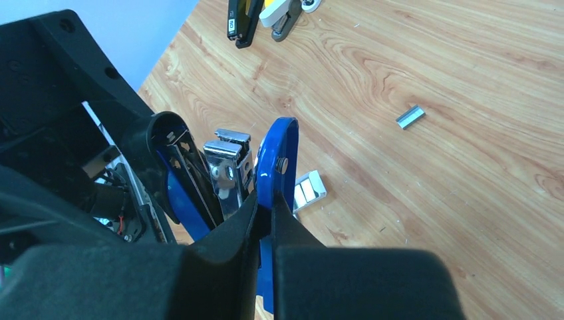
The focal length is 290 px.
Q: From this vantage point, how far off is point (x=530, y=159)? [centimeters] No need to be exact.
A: 23 centimetres
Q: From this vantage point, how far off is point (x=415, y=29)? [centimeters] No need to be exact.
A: 32 centimetres
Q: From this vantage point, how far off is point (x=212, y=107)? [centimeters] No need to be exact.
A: 50 centimetres
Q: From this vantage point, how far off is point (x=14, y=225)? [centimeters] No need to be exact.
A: 13 centimetres
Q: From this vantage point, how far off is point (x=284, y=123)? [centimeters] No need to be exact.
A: 13 centimetres
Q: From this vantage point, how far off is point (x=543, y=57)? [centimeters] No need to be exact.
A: 25 centimetres
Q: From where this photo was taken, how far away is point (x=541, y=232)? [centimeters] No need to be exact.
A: 22 centimetres
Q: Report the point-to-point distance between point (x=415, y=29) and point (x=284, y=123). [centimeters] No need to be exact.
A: 28 centimetres
